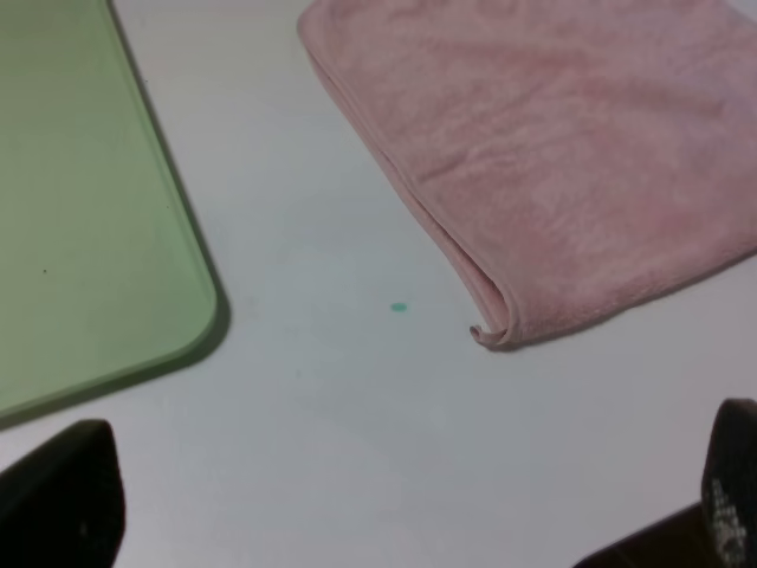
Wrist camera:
From the tips of the fingers, how far is it to the towel at (565, 141)?
40.1 cm

How far apart sideways are the gripper tips and the green tray at (109, 298), and in what direction?
left by 15.4 cm

Moving forward 50 cm along where it's aimed, does the hand stay short of the green tray at (109, 298)? Answer yes or no.
no

